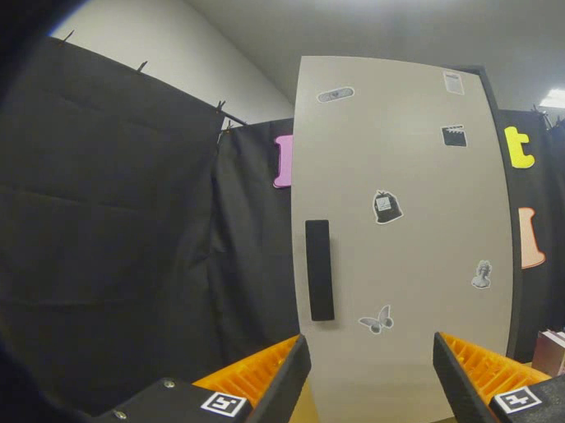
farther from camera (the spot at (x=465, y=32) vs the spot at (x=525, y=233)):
spot at (x=465, y=32)
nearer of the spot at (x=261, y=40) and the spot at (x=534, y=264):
spot at (x=534, y=264)
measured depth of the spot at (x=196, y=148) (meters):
1.2
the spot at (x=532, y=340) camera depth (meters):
0.6
